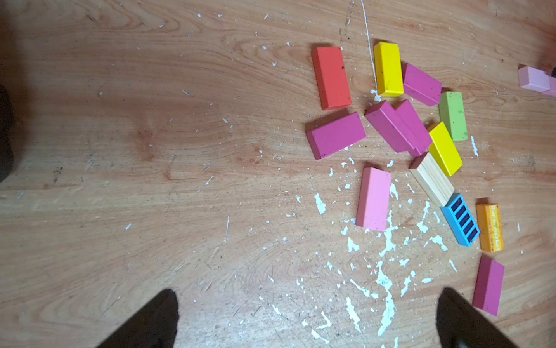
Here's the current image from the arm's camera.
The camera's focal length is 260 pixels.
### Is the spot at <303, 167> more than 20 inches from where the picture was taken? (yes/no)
no

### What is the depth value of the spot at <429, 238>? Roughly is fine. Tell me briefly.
12 inches.

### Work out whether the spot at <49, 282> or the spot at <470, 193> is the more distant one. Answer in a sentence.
My answer is the spot at <470, 193>.

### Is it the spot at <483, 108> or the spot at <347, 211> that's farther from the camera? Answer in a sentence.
It's the spot at <483, 108>.

